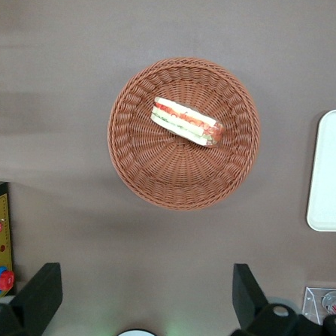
Where along the depth axis is the sandwich at (183, 122), counting from the camera in millimeters? Tell me briefly. -> 516mm.
Check: the spot at pixel (122, 150) nearer than 440mm to camera? -> no
Compare the depth of the spot at pixel (47, 168) and the spot at pixel (28, 299). Which is farther? Tell me briefly. -> The spot at pixel (47, 168), by depth.
Give me the range from the camera to the spot at pixel (52, 106). In millimeters, please. Tell me briefly. -> Approximately 612mm.
